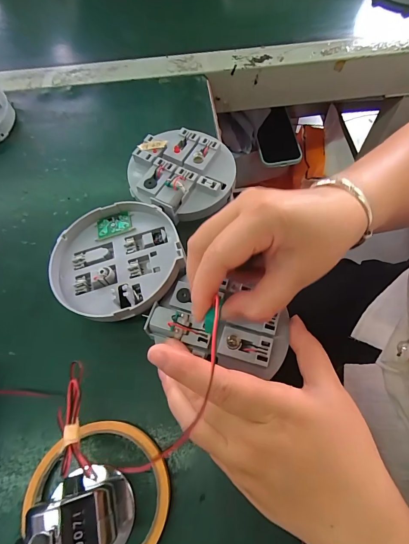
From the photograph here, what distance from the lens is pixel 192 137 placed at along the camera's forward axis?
318mm

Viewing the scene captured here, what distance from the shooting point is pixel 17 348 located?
0.844 feet

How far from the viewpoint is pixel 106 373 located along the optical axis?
247mm

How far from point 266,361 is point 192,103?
0.313 m

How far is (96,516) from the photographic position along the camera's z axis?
175 mm

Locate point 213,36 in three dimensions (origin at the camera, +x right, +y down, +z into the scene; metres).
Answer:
(0.032, -0.703, 0.941)

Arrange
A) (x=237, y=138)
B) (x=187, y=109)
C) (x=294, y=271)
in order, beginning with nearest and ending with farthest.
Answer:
(x=294, y=271)
(x=187, y=109)
(x=237, y=138)

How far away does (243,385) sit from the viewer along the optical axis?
0.571ft

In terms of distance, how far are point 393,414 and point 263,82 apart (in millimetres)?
413

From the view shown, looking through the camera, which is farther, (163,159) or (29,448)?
(163,159)

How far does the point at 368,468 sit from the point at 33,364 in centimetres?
23.9

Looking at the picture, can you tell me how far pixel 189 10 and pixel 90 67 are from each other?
2.049 ft

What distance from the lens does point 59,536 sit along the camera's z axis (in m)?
0.166

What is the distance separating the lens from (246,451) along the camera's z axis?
175 millimetres

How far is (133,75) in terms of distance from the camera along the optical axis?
0.392 m

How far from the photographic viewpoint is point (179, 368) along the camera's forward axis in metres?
0.172

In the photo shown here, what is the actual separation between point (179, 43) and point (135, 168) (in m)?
0.902

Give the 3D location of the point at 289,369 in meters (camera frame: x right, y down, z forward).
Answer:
(0.064, 0.073, 0.231)

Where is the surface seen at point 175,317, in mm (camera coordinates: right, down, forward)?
(-20, 33, 233)

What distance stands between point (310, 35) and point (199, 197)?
0.826 m

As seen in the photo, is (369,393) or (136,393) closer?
(136,393)

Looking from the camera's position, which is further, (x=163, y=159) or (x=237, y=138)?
(x=237, y=138)

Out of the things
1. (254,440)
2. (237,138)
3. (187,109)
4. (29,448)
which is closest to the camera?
(254,440)
